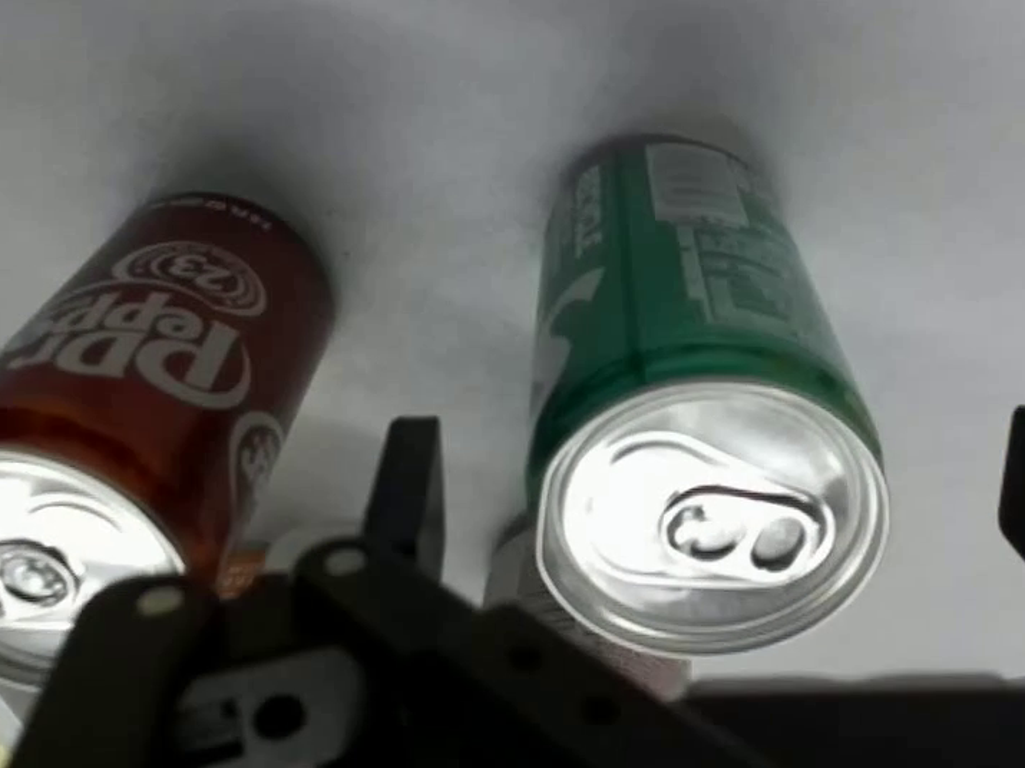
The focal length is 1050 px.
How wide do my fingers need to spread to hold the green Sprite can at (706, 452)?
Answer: 0.047 m, roughly.
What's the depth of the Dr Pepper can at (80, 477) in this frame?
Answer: Close to 0.163 m.
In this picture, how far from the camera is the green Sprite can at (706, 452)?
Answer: Roughly 0.150 m from the viewpoint.
